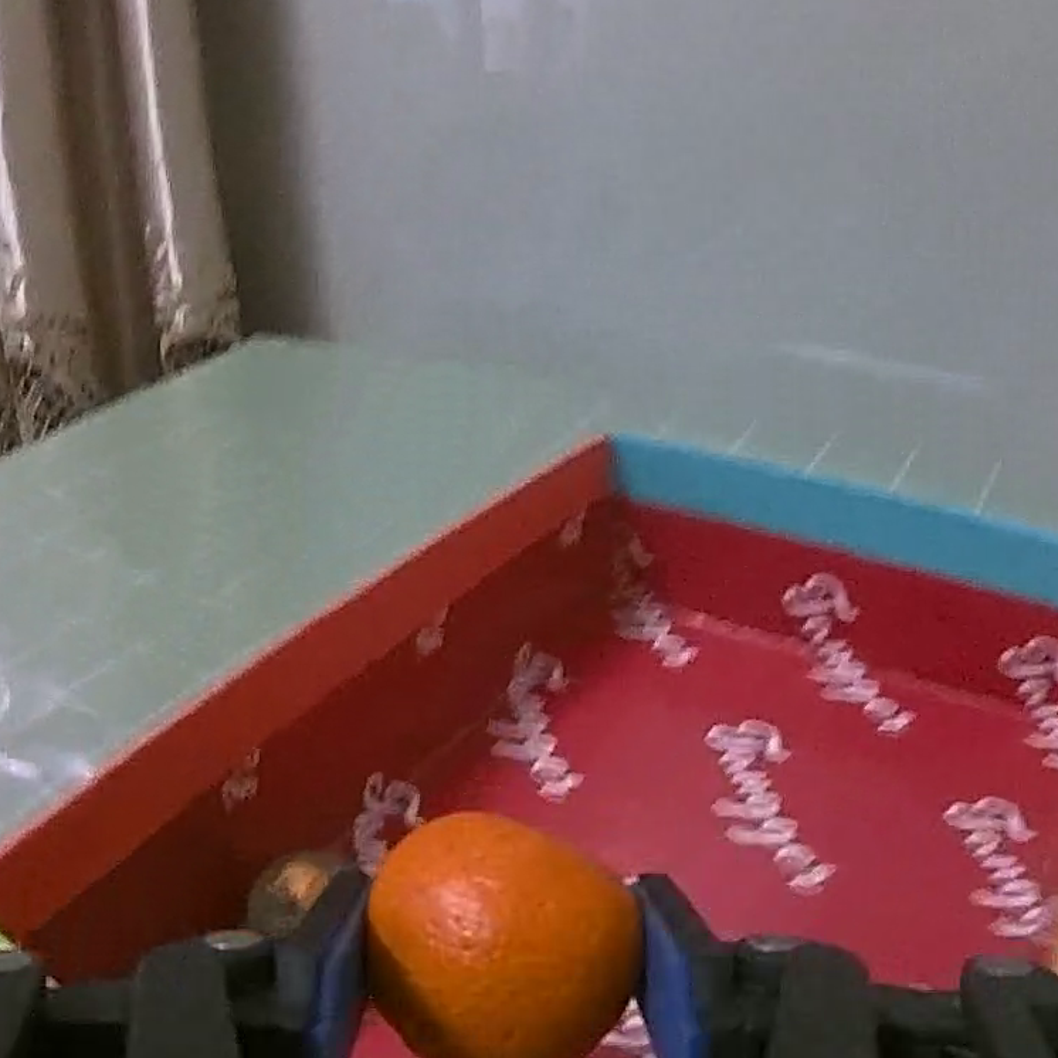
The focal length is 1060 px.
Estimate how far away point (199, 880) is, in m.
0.207
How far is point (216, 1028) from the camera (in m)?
0.079
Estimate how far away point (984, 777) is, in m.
0.250
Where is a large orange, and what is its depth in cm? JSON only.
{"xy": [501, 946], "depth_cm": 11.3}
